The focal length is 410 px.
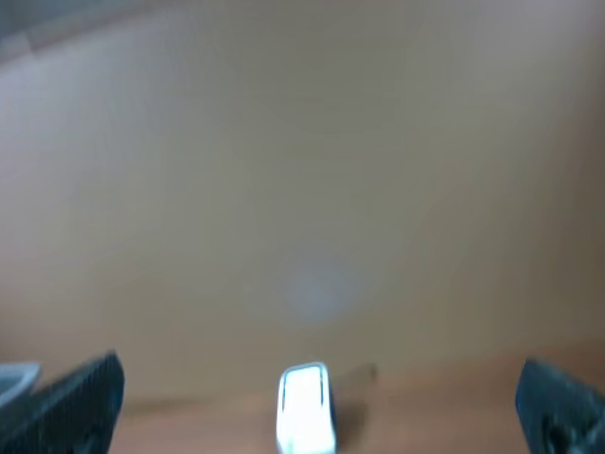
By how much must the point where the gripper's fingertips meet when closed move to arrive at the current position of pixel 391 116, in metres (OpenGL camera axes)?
(0.139, 0.211, -0.553)

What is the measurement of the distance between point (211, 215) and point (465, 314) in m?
0.50

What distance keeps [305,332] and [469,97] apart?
20.01 inches

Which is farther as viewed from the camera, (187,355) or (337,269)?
(187,355)

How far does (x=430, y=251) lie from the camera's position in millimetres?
703

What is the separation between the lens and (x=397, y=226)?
701 millimetres

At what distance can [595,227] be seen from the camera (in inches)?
25.26

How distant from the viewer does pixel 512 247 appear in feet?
2.22

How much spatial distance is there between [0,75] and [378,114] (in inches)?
26.81

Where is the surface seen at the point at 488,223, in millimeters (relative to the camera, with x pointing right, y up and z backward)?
(312, 5, -671)

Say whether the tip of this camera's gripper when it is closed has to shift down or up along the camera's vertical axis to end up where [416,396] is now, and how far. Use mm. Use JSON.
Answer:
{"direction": "down", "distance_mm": 258}

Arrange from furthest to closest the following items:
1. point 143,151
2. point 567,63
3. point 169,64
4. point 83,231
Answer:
point 83,231 → point 143,151 → point 169,64 → point 567,63

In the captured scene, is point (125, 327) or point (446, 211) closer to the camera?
point (446, 211)

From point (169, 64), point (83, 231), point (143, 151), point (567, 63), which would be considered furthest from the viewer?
point (83, 231)

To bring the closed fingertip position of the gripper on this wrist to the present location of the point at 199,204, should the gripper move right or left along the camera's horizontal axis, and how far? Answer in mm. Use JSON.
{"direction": "left", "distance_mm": 191}

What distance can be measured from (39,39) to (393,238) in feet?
2.31

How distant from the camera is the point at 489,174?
647mm

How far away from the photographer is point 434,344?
75.5 centimetres

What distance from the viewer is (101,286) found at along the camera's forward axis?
0.85m

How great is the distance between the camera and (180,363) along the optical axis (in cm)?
87.6

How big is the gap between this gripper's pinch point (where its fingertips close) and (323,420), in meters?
0.60

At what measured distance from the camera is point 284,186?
717mm

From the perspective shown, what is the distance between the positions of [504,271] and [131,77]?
72.4 cm

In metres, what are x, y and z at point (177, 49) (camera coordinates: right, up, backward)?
(-0.206, 0.293, -0.681)

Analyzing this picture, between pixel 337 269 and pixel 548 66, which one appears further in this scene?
pixel 337 269

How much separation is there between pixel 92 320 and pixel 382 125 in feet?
2.34

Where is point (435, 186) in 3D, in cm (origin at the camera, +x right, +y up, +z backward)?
(22.1, 6.8, -66.9)
